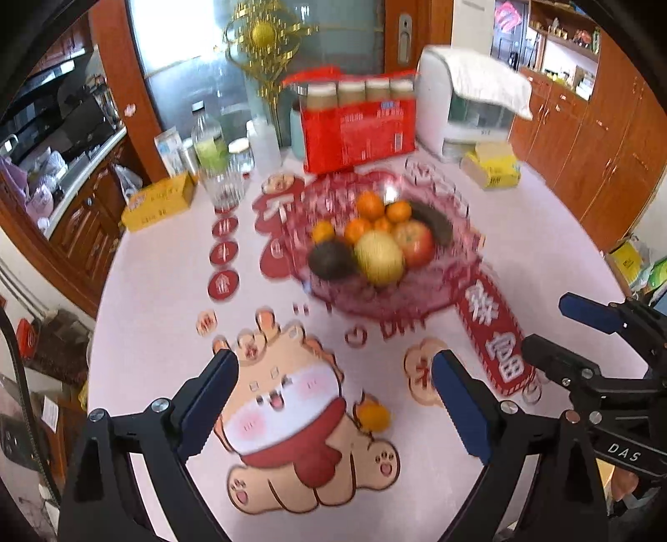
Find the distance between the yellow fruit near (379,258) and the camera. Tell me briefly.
Around 31.2cm.
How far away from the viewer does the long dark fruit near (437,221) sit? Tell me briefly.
Estimated at 34.1cm.
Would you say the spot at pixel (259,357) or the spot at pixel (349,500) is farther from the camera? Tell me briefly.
That's the spot at pixel (259,357).
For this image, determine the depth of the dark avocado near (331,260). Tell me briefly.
Roughly 29.6cm.
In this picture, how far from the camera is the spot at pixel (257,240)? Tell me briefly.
It's 42.6cm away.
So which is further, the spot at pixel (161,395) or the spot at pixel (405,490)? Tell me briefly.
The spot at pixel (161,395) sits farther back.
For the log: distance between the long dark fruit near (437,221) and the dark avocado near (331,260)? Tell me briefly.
About 17.2cm apart.
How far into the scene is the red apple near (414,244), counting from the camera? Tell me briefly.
Its depth is about 33.2cm.
